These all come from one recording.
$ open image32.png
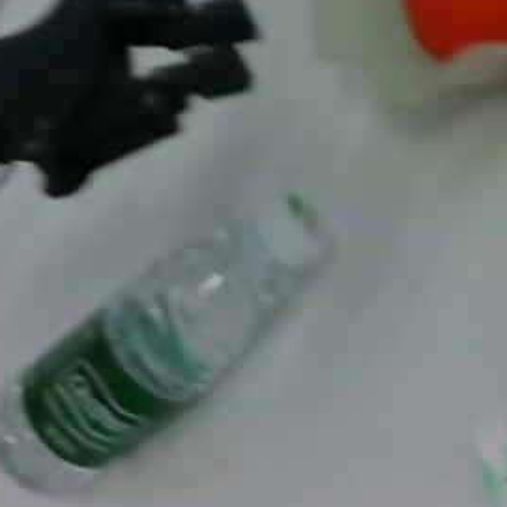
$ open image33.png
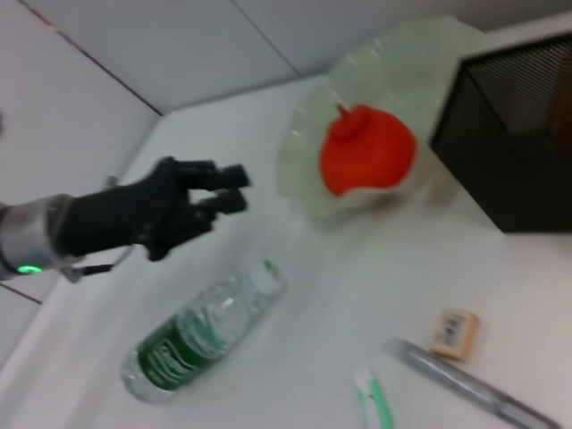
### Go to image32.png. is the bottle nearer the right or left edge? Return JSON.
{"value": "left"}

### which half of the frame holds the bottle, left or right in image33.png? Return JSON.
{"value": "left"}

